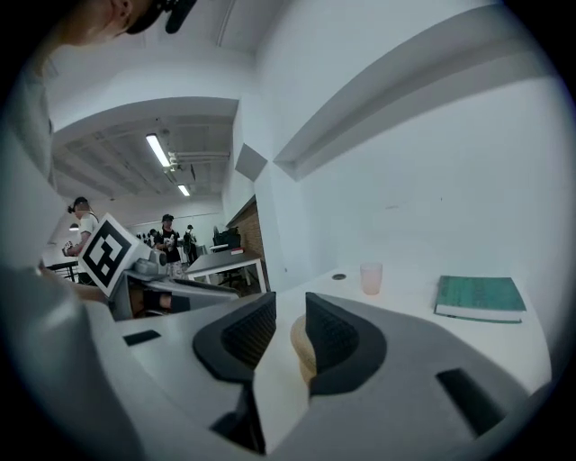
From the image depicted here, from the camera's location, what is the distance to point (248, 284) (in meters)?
2.424

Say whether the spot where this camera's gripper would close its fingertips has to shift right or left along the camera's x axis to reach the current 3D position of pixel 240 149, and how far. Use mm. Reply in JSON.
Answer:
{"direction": "left", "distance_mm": 337}

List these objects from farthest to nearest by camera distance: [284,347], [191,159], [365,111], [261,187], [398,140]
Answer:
[191,159]
[261,187]
[365,111]
[398,140]
[284,347]

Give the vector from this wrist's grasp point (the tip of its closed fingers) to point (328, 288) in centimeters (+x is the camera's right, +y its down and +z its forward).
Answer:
(16.5, 20.3, 40.4)

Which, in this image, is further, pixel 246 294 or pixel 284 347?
pixel 246 294

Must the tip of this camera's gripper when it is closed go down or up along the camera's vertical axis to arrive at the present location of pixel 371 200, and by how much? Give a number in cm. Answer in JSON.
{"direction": "up", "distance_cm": 15.6}

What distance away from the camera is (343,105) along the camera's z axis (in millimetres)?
412

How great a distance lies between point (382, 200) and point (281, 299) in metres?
0.549

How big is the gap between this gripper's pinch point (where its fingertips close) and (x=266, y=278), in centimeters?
216.1

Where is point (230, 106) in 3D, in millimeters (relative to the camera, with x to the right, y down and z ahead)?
(-504, -1030, 892)

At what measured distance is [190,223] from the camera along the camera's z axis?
14.754 ft

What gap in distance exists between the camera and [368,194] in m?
0.499

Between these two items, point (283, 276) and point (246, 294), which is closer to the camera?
point (283, 276)

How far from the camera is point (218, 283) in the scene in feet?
8.838

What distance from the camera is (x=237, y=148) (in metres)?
0.969

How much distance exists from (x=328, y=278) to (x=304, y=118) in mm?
746

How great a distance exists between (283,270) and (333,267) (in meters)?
0.333

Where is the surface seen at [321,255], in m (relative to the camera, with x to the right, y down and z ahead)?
(0.200, 0.181, 0.808)

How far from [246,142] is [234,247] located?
86.98 inches

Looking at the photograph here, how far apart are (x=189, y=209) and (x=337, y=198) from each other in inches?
222.35

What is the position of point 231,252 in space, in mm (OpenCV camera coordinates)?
(-792, 369, 1764)

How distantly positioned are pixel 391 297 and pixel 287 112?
3.122ft

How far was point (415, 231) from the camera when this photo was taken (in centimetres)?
36.4

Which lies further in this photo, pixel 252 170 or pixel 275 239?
pixel 252 170

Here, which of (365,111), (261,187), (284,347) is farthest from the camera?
(261,187)

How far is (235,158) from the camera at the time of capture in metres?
1.049

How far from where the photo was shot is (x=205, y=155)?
8.022ft
